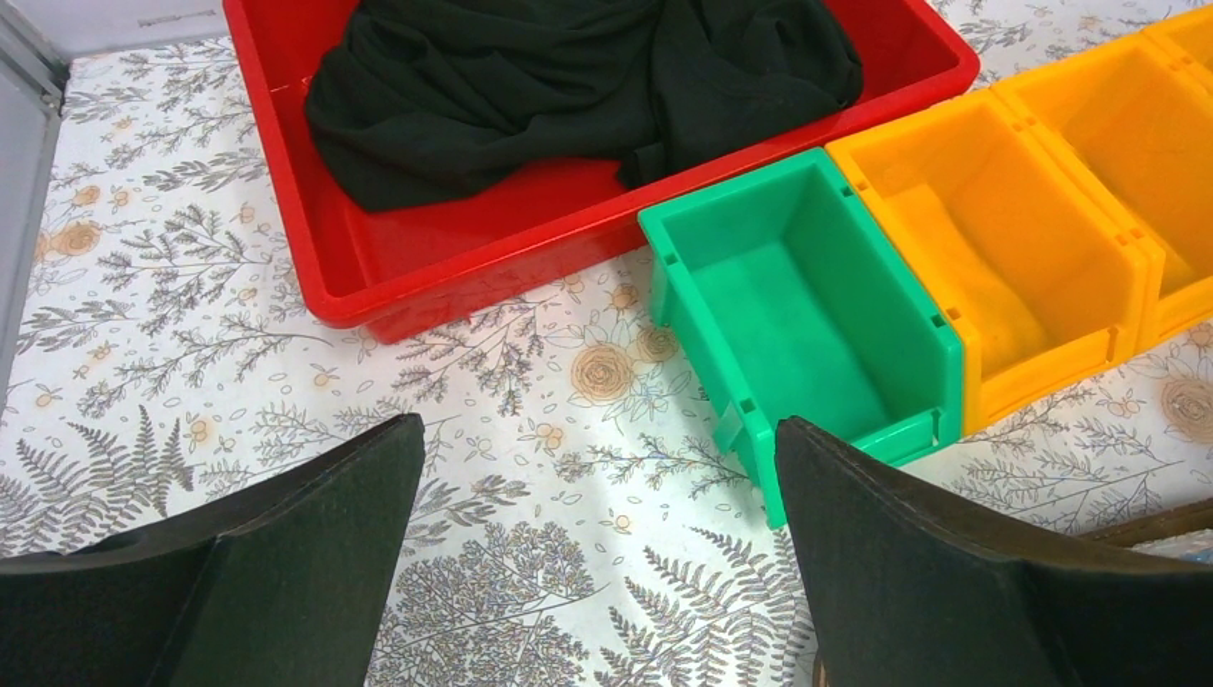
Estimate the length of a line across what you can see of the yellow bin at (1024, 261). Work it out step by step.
Physical size ≈ 18.0 cm
Edges: (939, 106), (1074, 380)
Size in the image = √((1074 − 939)² + (380 − 106)²) = 305 px
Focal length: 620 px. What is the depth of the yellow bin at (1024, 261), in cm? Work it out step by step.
Depth = focal length × physical size ÷ size in the image = 620 × 18.0 ÷ 305 = 36.6 cm
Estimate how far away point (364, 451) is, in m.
0.115
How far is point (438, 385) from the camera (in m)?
0.387
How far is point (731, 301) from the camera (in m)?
0.405
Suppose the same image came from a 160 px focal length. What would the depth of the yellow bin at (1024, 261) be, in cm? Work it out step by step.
Depth = focal length × physical size ÷ size in the image = 160 × 18.0 ÷ 305 = 9.4 cm
